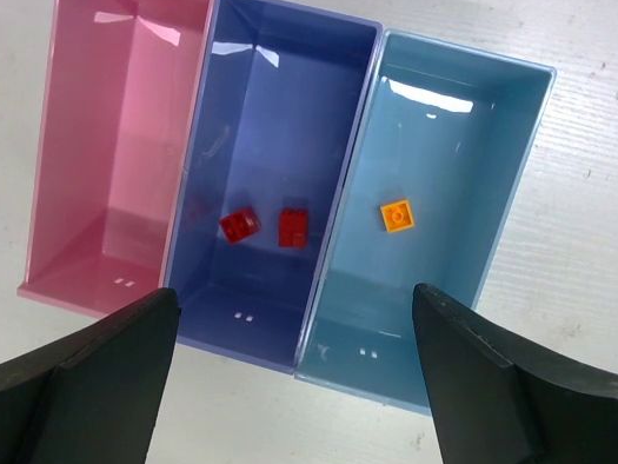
left or right: which way does the orange lego at [396, 213] go to reach the pink rectangular bin at [128, 25]?
left

which direction does the light blue bin at [453, 111] need to go to line up with the gripper, right or left as seen in the picture?
left

Taking the red lego at [293, 219] as the reference point, is the orange lego at [396, 213] to the right or to the left in the picture?
right

is the orange lego at [396, 213] down or up from the pink rectangular bin at [128, 25] in the frame
down

